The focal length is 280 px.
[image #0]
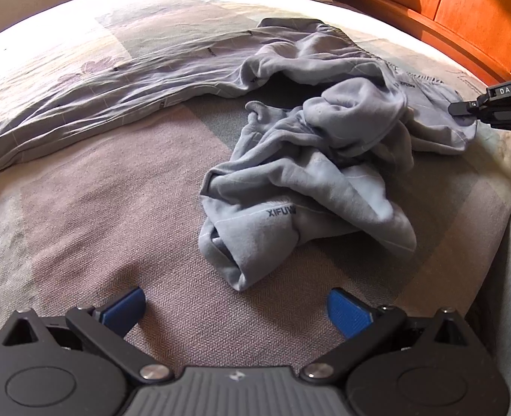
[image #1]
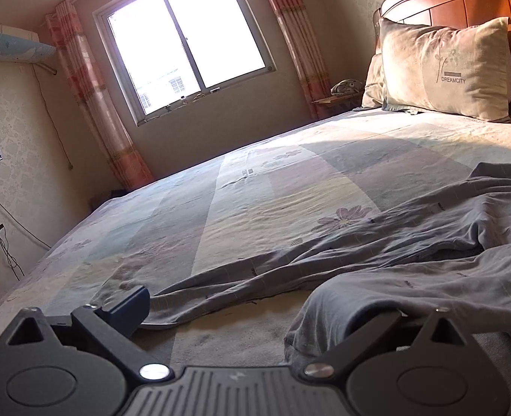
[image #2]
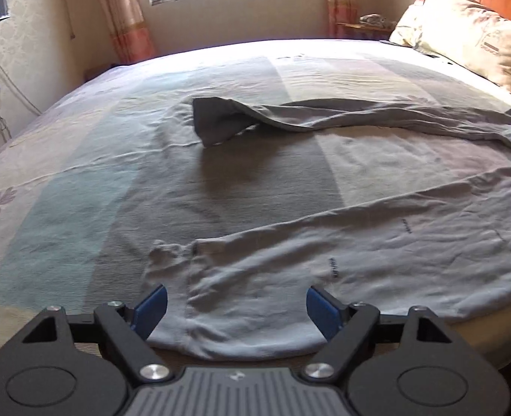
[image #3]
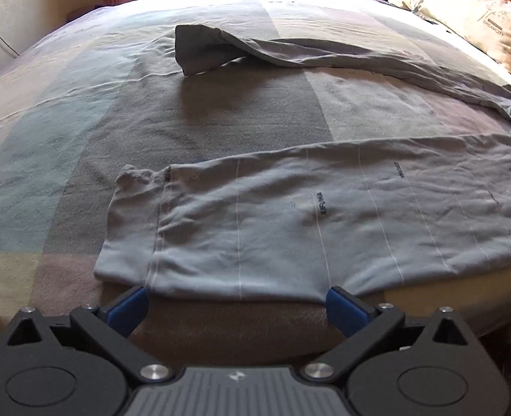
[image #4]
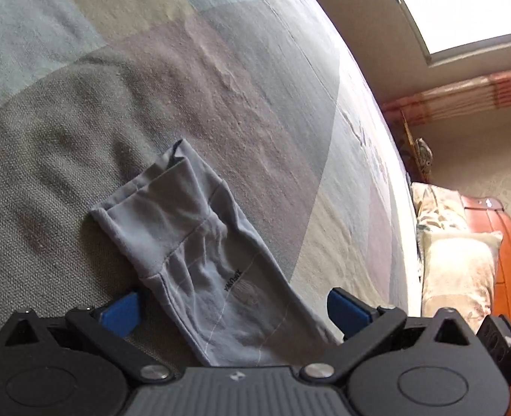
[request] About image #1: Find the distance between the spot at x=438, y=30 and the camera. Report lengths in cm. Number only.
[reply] 72.2
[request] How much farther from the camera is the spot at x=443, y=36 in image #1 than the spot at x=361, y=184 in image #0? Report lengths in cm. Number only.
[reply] 52.3
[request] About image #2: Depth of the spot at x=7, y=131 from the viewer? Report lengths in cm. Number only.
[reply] 111.6
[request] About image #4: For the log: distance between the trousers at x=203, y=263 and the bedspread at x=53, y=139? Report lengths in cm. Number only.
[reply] 11.3
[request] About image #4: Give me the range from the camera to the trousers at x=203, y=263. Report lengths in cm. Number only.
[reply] 16.8
